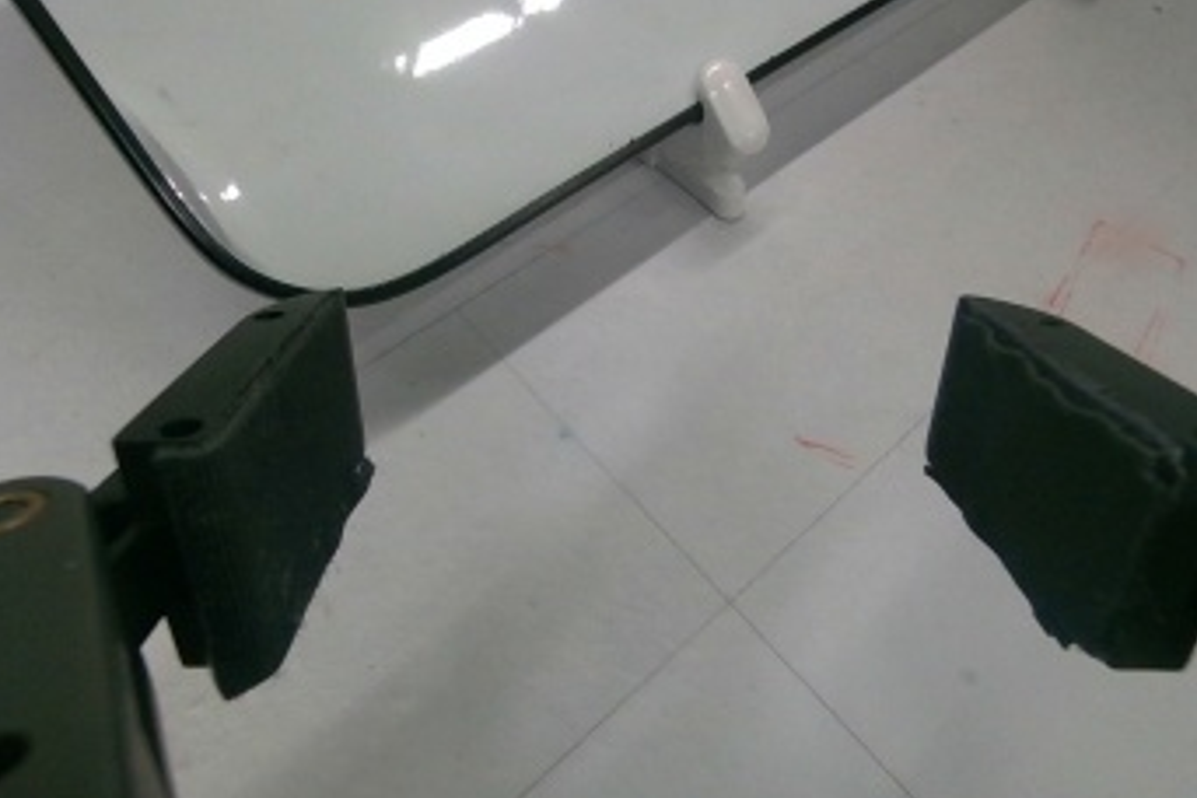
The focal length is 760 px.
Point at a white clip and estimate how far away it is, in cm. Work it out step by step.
Position in the image: (701, 155)
Edge pixels: (693, 195), (752, 87)
Apparent size = sqrt((752 - 693)^2 + (195 - 87)^2) = 123 px
Real size: about 3.1 cm
Distance from the camera = focal length * real size / apparent size = 760 * 3.1 / 123 = 19.2 cm
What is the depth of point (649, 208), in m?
0.20
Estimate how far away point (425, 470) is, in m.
0.16
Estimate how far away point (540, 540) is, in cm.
15.6
